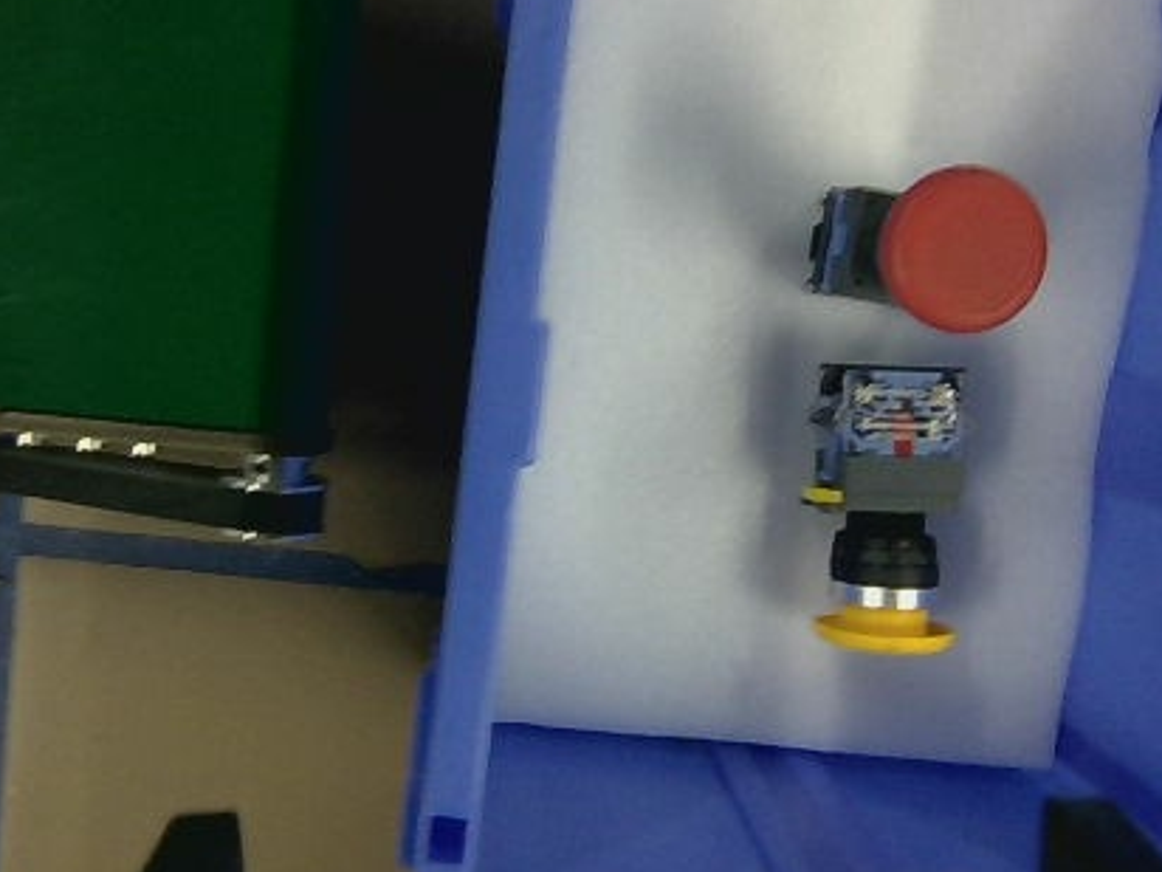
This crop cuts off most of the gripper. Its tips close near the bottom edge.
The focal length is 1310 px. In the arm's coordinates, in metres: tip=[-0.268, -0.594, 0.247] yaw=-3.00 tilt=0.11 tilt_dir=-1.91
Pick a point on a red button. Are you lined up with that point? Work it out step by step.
Red button: pixel (965, 232)
Spot straight below the gripper: (543, 553)
Error right in the image ≈ 0.095 m
Error up in the image ≈ 0.083 m
Image right, in the arm's axes = (cos(yaw), sin(yaw)) = (cos(-3.00), sin(-3.00)) = (-0.990, -0.141)
Image up, in the arm's axes = (-sin(yaw), cos(yaw)) = (0.141, -0.990)
Move = error right * image right + error up * image up = 0.095 * (-0.990, -0.141) + 0.083 * (0.141, -0.990) = (-0.082, -0.096) m
Goal = tip + move = (-0.268, -0.594) + (-0.082, -0.096) = (-0.350, -0.690) m
Length of the move = sqrt((-0.082)^2 + (-0.096)^2) = 0.126 m
Lined up (within 0.02 m)? 0.126 >= 0.02, so no
